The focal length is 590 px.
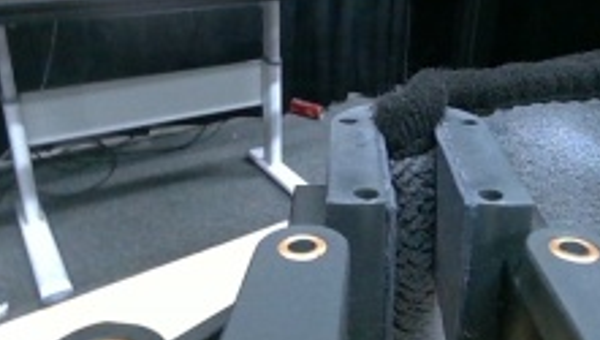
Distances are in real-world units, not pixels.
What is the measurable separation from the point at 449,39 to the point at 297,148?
2.683ft

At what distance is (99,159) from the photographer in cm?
206.9

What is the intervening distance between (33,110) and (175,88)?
38.1 cm

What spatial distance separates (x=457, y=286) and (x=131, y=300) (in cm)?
47.2

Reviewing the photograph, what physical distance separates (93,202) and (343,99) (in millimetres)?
1191

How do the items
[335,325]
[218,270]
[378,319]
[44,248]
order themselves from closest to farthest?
[335,325] → [378,319] → [218,270] → [44,248]

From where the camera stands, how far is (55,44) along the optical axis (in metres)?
1.827

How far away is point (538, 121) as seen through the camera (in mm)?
133

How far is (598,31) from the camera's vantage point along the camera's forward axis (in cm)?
133.9

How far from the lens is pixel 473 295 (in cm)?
7.8

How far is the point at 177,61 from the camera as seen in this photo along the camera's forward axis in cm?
211.1

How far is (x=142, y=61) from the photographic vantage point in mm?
2054

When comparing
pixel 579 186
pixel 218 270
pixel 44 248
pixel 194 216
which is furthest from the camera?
pixel 194 216

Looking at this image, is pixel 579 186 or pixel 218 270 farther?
pixel 218 270

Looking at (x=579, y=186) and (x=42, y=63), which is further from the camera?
(x=42, y=63)

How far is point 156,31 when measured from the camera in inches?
80.01

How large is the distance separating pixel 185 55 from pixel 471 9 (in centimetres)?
106.4

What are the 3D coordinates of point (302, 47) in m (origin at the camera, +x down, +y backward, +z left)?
(-0.500, -2.386, -0.014)

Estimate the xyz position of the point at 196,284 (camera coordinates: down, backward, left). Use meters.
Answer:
(0.098, -0.532, 0.088)

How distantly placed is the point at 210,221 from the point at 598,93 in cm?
164.1

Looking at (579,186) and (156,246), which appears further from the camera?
(156,246)

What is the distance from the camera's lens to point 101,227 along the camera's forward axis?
5.628 ft

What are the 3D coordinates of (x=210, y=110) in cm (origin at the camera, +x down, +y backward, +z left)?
(-18.9, -186.4, 27.6)
